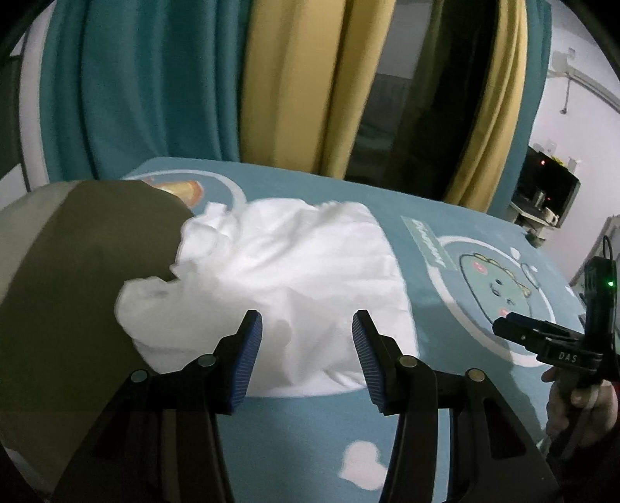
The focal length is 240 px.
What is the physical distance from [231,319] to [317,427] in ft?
0.359

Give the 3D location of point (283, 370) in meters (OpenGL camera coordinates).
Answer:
(-0.018, -0.085, -0.158)

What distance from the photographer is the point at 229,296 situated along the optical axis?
0.519 feet

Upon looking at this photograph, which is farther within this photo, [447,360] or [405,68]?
[405,68]

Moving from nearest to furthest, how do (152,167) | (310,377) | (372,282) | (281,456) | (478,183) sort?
(281,456), (310,377), (372,282), (152,167), (478,183)

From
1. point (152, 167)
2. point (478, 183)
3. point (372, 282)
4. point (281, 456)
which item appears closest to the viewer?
point (281, 456)

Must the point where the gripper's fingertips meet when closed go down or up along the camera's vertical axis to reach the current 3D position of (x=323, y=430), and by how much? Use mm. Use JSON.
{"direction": "down", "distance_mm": 104}

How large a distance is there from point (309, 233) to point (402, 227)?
0.269 m

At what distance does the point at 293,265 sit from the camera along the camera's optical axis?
7.99 inches

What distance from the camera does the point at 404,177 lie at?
1.216 m

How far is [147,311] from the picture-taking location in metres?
0.134

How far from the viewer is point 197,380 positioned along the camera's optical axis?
62 mm

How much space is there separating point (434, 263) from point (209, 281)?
0.335 meters

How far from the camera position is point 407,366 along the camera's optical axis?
0.071 meters

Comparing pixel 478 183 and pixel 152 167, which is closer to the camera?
pixel 152 167

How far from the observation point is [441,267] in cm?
34.5

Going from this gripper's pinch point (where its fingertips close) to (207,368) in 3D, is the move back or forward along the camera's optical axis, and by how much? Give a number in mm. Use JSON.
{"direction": "back", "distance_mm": 62}

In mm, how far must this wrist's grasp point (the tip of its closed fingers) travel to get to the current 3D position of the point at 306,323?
45

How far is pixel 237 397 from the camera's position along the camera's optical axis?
2.63 inches

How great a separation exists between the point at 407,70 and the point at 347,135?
90.1cm

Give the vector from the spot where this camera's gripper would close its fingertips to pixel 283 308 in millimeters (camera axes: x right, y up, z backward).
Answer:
(-18, -7, -46)

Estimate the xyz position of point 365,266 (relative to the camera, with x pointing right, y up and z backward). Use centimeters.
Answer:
(5.5, -1.2, -22.1)

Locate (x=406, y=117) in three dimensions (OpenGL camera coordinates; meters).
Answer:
(0.536, 0.740, -1.068)

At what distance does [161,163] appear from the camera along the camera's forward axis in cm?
46.5

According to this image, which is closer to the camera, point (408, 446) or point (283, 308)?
point (408, 446)

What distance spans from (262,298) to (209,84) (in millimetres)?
422

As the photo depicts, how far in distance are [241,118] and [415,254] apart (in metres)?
0.472
